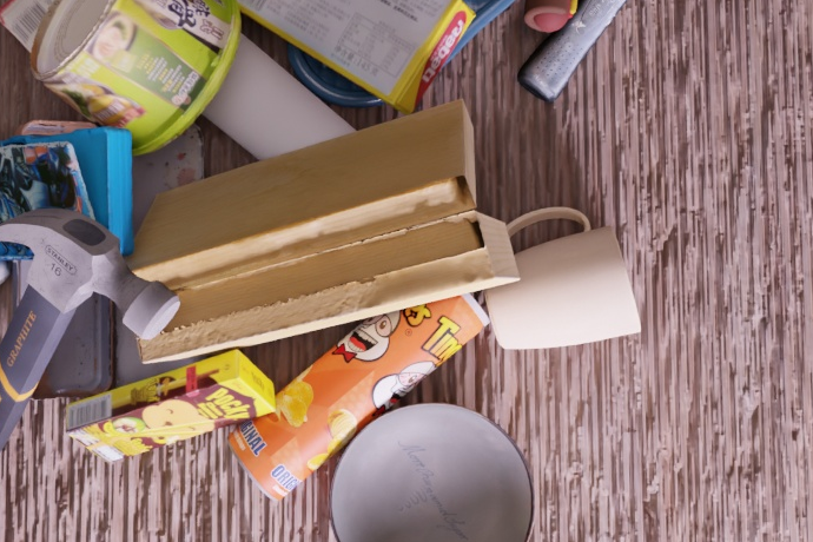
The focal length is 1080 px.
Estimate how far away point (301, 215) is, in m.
0.682
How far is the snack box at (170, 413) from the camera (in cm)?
80.9
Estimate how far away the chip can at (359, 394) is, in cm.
82.5
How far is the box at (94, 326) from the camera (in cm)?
84.7
